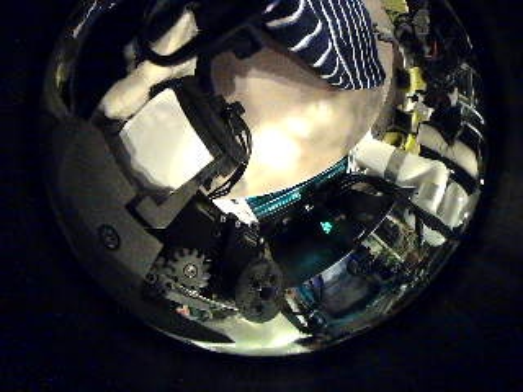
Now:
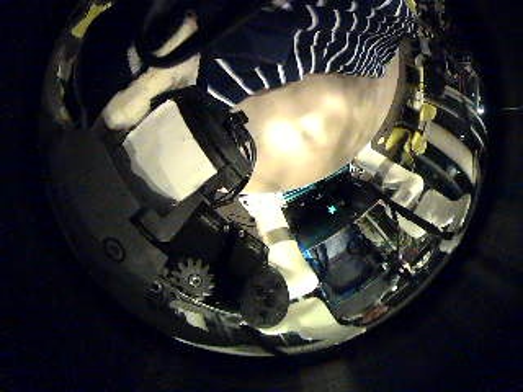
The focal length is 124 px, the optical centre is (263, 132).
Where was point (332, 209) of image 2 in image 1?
[327, 227]
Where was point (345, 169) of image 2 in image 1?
[342, 167]
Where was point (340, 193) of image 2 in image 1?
[337, 204]
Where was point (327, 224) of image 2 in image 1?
[321, 248]
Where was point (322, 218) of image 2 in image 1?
[313, 238]
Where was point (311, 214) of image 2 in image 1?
[297, 234]
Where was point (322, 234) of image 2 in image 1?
[313, 263]
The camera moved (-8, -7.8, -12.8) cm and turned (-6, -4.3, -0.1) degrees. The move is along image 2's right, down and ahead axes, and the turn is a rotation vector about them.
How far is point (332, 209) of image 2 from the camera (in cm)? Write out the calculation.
In image 1: (327, 227)
Lens distortion: too large to triangulate
Estimated depth ≈ 40.7 cm
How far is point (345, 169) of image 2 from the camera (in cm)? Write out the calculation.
In image 1: (342, 167)
Lens distortion: too large to triangulate
Estimated depth ≈ 46.7 cm
